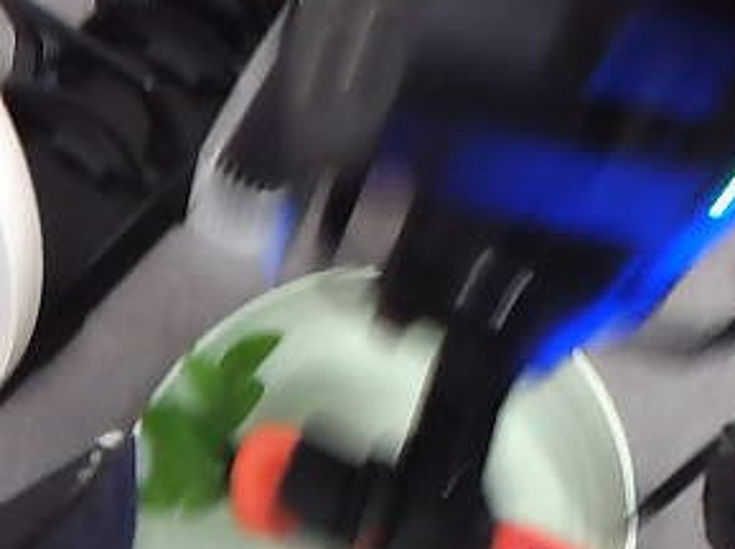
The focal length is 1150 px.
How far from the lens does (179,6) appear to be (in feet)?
1.85

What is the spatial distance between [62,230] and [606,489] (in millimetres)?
270

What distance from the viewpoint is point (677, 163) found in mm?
237

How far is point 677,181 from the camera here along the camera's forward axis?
241 mm

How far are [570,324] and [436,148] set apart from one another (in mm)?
78

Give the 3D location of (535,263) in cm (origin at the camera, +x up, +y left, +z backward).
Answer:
(0.3, -3.9, -26.3)

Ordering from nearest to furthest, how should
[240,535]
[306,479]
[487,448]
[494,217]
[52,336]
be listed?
1. [494,217]
2. [487,448]
3. [306,479]
4. [240,535]
5. [52,336]

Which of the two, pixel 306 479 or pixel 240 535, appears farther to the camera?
pixel 240 535

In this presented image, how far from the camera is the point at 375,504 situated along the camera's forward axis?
368mm

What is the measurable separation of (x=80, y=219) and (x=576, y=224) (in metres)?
0.34

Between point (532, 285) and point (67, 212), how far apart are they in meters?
0.32

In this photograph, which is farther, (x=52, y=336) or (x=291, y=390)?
(x=52, y=336)

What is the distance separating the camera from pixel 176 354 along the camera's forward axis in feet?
1.67

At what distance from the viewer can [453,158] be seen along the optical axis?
0.754 feet

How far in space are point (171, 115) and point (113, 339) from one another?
4.24 inches

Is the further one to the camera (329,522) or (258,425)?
(258,425)

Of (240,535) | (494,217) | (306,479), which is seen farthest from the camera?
(240,535)

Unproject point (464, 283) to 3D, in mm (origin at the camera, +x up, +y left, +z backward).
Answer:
(-2, -23, -276)

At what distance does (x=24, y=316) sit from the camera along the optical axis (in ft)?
1.43

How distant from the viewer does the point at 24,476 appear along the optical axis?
0.49 metres

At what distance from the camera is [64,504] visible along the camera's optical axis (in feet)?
0.36

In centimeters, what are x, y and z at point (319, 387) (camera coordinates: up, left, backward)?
(-4.6, 2.0, -47.6)

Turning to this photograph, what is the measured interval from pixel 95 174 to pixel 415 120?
1.160ft
